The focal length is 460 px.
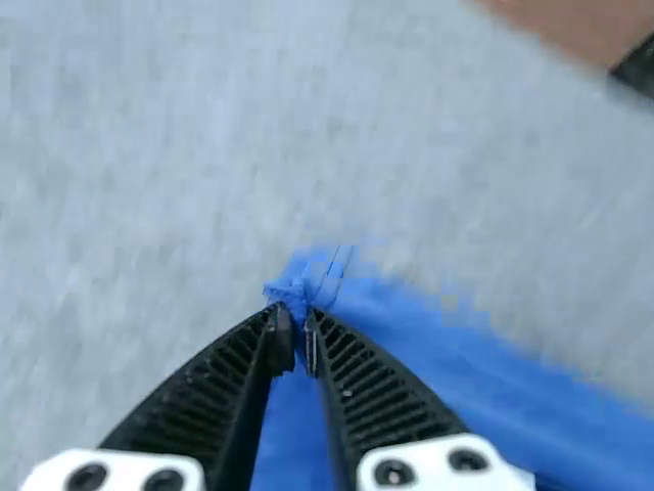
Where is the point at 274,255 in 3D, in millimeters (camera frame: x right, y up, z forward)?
(-21, -8, 243)

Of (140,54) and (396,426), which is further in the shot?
(140,54)

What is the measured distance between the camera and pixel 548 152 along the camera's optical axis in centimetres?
27.4

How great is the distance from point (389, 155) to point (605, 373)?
0.160 metres

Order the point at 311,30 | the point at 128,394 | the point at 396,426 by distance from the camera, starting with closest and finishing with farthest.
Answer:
the point at 396,426 → the point at 128,394 → the point at 311,30

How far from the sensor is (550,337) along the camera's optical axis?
243 millimetres

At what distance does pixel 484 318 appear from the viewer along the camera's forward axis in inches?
9.57

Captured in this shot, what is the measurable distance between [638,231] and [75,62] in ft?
1.099

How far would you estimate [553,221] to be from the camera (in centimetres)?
26.2

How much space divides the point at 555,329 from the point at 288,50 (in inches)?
8.53

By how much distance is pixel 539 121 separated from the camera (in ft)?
0.918

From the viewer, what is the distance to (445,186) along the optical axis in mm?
263

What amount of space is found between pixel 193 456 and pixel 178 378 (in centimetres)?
2.2

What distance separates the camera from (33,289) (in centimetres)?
22.9

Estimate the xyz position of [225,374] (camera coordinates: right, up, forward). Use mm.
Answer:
(-19, -29, 99)

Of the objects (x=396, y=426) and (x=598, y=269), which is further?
(x=598, y=269)

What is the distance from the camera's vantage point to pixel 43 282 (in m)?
0.230

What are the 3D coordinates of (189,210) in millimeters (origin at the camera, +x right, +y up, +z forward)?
(-67, 15, 246)

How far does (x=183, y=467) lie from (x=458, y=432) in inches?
1.80

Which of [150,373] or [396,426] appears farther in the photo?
[150,373]

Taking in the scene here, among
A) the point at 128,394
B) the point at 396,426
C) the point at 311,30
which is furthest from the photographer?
the point at 311,30

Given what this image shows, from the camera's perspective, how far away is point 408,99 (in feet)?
0.909

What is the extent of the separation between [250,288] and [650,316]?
21.5 centimetres
